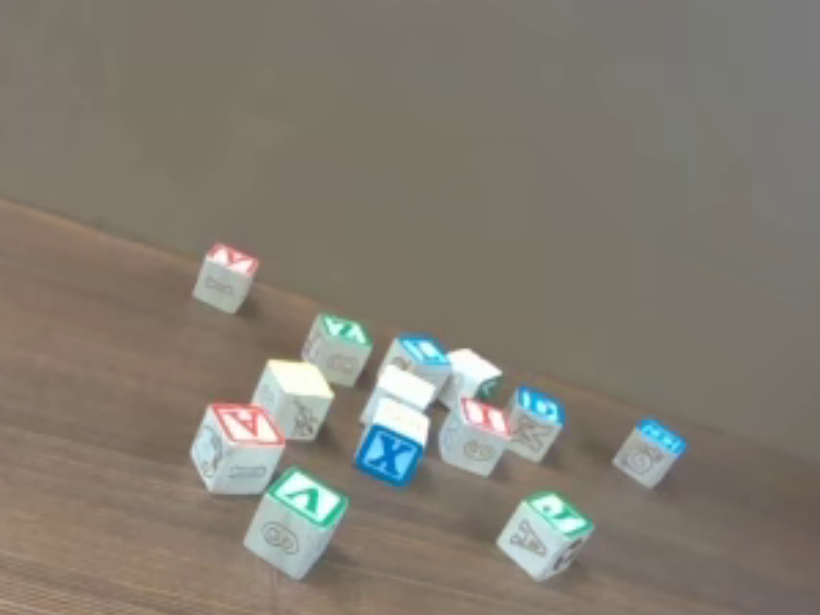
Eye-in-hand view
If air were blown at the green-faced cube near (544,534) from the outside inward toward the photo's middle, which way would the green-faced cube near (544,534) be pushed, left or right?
Left
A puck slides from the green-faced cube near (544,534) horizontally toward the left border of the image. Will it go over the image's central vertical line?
Yes
